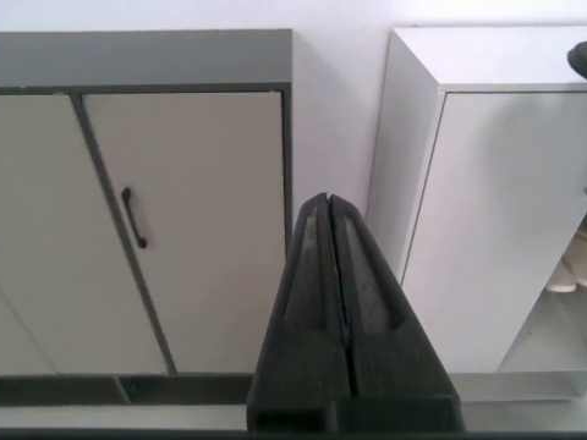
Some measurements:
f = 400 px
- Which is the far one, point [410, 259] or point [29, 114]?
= point [410, 259]
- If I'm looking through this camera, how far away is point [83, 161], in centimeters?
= 53.4
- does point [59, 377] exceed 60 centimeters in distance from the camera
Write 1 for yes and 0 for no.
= 1
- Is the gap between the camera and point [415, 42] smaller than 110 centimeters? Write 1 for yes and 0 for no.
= 1
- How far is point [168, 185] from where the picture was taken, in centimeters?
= 55.1
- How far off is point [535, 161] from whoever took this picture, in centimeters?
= 52.5
